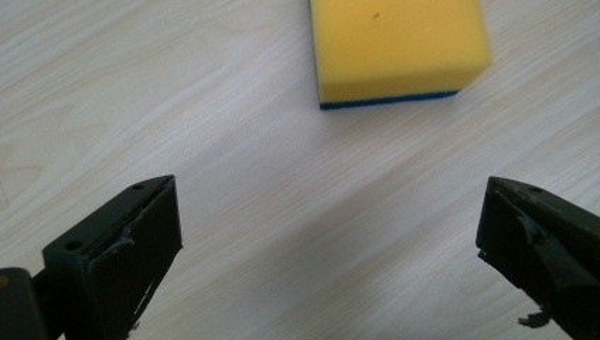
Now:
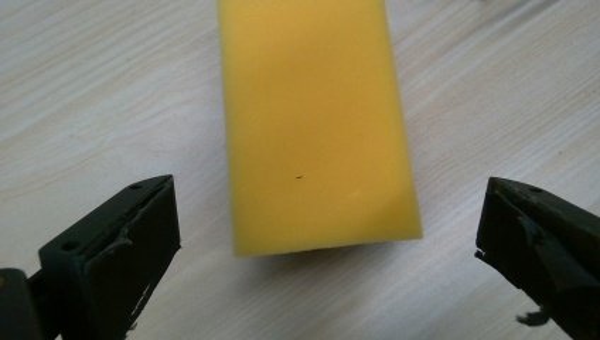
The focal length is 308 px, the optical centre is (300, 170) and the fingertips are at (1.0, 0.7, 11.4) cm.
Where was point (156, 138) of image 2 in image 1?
[235, 20]
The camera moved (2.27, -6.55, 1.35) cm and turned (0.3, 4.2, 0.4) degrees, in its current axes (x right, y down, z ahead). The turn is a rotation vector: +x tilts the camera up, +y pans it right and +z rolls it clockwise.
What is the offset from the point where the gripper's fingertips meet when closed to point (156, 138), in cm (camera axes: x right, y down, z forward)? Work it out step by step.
Match in image 1: (235, 20)
Lens distortion: small
Corrected for the turn = (235, 20) rotated by (-0.3, -4.2, -0.4) degrees = (210, 20)
Disparity in y = 20 - 138 = -118 px
Pixels from centre = 20 - 170 = -150 px
Depth = (focal length · move down - pixels from centre · move ahead) / disparity = (308 · (-6.55) - (-150) · 1.35) / (-118) = (-2017.4 - (-202.5)) / (-118) = -1814.9 / (-118) = 15.4 cm
Right of the camera = (x - centre x) · depth / focal length = (156 - 300) · 15.4 / 308 = -7.2 cm
Down from the camera = (y - centre y) · depth / focal length = (138 - 170) · 15.4 / 308 = -1.6 cm
Offset = (right, down, depth) - fingertips = (-7.2, -1.6, 15.4) - (1.0, 0.7, 11.4) = (-8.2, -2.3, 4.0) cm
Between the fingers? no
